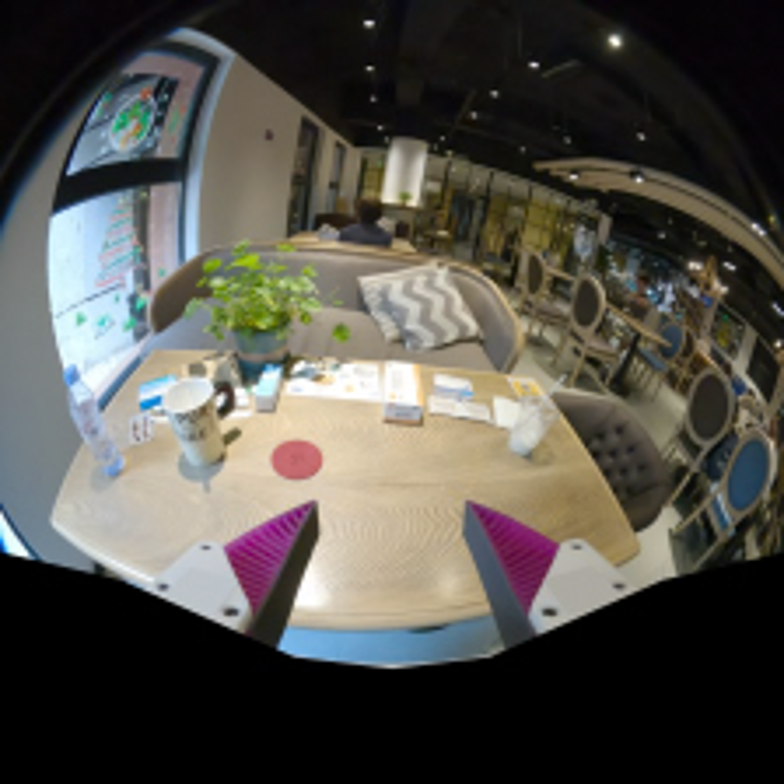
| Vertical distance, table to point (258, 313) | 0.168 metres. |
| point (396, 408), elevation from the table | 0.037 metres. |
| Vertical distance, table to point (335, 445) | 0.000 metres. |
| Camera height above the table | 0.401 metres. |
